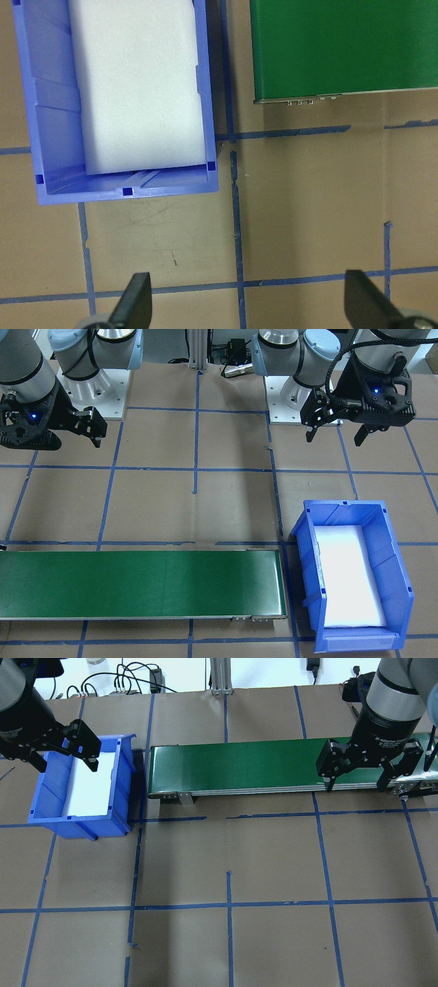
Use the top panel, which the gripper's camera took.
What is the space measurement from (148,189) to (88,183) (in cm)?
10.7

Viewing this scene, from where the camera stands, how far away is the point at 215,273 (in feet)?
1.66

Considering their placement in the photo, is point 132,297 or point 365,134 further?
point 365,134

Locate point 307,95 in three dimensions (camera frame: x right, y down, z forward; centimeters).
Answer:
(11.1, -9.0, 41.0)

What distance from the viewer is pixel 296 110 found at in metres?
0.48

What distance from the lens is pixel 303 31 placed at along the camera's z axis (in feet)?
1.32

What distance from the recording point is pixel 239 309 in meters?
0.51

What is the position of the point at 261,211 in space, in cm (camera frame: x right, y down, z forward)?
(6.3, 7.3, 49.6)

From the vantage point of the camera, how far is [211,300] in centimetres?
51.2

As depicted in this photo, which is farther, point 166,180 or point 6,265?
point 6,265

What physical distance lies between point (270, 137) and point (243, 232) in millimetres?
156

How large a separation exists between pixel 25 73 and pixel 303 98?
324mm

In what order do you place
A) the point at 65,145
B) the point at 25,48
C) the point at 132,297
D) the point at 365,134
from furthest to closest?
1. the point at 365,134
2. the point at 65,145
3. the point at 25,48
4. the point at 132,297

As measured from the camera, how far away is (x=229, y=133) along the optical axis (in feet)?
1.58

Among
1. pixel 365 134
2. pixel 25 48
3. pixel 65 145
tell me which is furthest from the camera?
pixel 365 134

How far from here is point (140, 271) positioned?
1.658 feet

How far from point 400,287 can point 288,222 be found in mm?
215

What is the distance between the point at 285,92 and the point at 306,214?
0.655ft

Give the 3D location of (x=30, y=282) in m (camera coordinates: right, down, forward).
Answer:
(-0.305, 0.189, 0.506)

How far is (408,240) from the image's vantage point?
0.50 meters

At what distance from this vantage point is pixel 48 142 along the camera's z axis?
363 millimetres

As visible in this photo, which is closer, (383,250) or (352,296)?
(352,296)

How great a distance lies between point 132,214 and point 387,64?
0.42 meters
